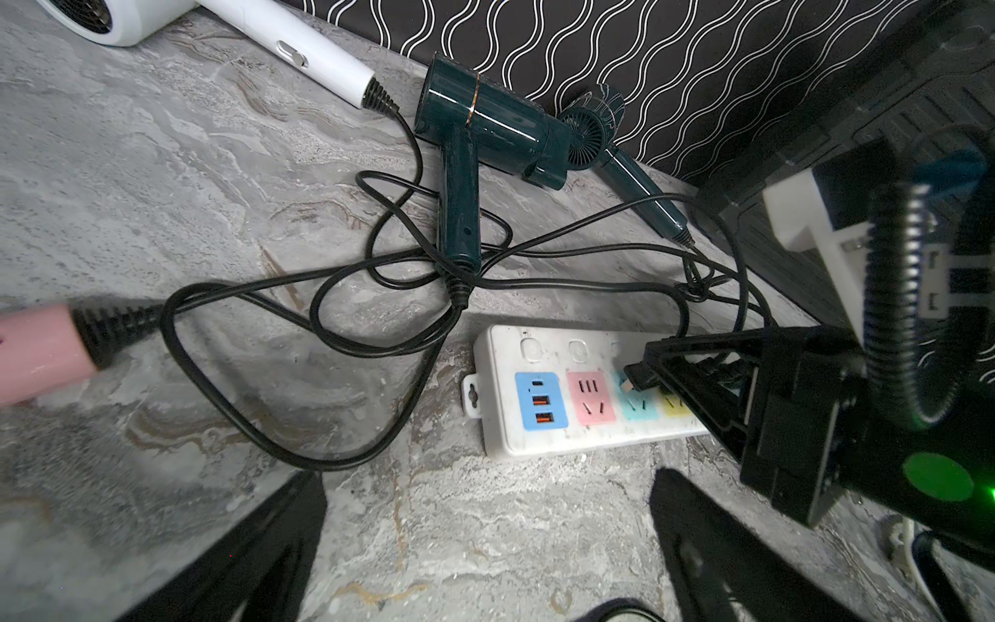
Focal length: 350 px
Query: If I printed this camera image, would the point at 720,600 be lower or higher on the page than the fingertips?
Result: In the camera image, the point at 720,600 appears lower than the fingertips.
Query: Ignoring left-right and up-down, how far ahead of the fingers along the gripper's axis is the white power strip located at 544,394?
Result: 11.1 centimetres ahead.
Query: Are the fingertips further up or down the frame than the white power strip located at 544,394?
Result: The fingertips are further down in the frame.
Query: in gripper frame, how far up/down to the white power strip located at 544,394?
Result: Move the gripper 6.8 centimetres down.
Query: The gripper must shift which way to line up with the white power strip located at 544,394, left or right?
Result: right
